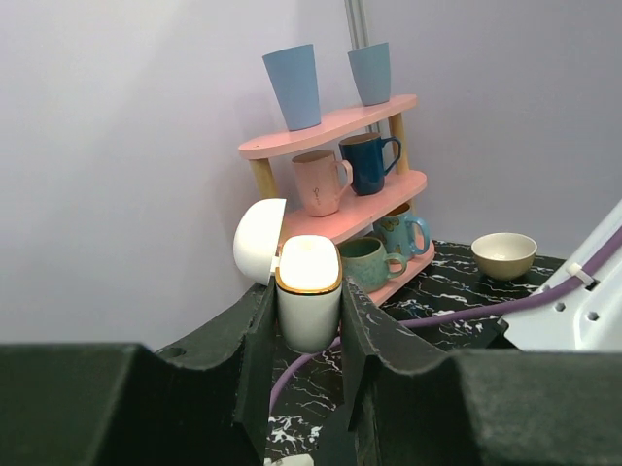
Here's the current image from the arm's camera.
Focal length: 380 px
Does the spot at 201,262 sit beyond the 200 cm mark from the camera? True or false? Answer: False
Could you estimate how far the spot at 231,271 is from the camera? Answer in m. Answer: Approx. 0.769 m
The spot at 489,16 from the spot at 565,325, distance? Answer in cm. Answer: Approx. 72.2 cm
